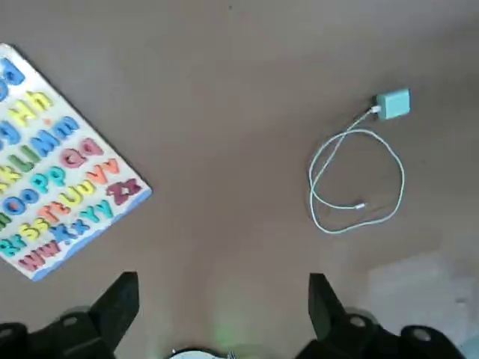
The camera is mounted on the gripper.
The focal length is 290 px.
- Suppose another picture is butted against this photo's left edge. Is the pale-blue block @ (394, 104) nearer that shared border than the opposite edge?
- No
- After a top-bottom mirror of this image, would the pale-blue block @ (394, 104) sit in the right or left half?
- Right
